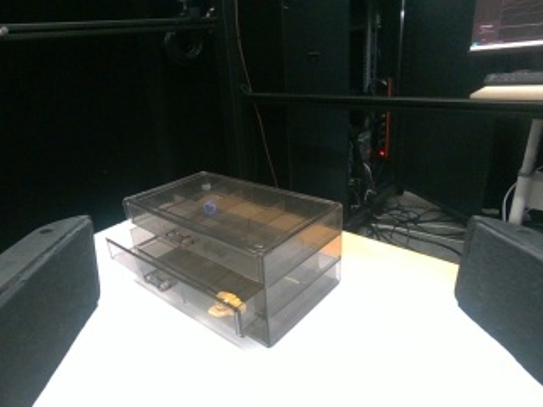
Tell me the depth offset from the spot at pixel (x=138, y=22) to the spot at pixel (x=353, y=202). 0.81 m
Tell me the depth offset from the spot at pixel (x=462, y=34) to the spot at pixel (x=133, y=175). -0.34 m
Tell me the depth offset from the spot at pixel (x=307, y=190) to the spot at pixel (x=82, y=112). -0.53 m
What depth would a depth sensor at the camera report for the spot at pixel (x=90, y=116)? 1.14 m
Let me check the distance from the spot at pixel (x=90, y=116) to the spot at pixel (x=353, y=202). 1.30 m
